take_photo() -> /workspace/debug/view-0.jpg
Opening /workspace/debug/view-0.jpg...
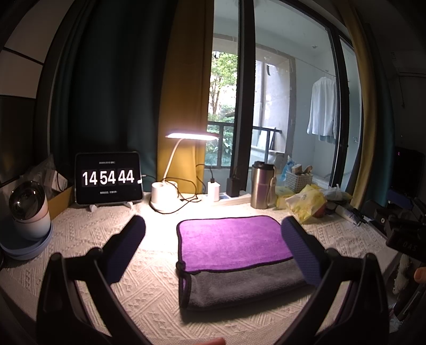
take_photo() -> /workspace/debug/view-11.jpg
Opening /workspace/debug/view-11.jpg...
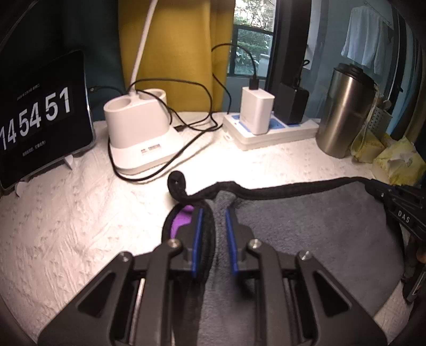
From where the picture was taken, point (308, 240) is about 12 cm away.
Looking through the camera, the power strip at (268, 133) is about 23 cm away.
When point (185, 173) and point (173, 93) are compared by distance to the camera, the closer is point (185, 173).
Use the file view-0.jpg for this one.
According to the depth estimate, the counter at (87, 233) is 30 cm from the camera.
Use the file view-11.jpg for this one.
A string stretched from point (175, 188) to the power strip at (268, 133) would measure 16 cm.
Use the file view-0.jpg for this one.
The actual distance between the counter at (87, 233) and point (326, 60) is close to 329 cm.
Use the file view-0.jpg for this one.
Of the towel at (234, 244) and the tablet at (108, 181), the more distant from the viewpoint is the tablet.
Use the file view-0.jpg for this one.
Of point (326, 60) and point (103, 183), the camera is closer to point (103, 183).
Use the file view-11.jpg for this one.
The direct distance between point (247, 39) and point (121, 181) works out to 200 cm.
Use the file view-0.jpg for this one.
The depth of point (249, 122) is 72 cm.
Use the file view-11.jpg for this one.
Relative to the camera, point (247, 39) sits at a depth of 137 cm.
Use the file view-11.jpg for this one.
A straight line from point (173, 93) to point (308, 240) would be 26 cm long.
